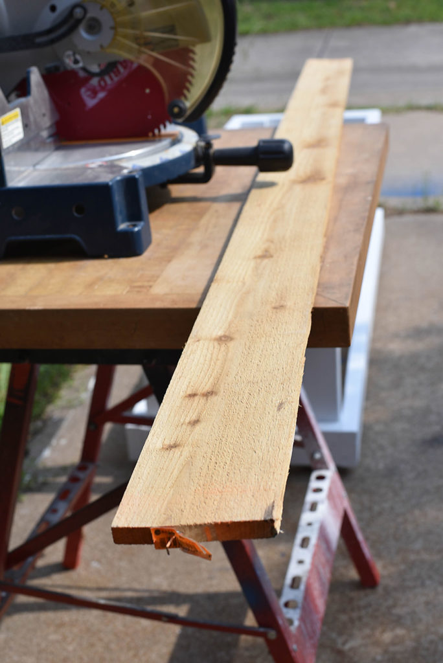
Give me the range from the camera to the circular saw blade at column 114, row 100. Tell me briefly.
1.88 m.

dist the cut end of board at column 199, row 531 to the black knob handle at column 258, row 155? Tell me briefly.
It's about 0.86 m.

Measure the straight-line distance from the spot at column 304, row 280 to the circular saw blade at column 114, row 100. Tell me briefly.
Estimated: 0.57 m.

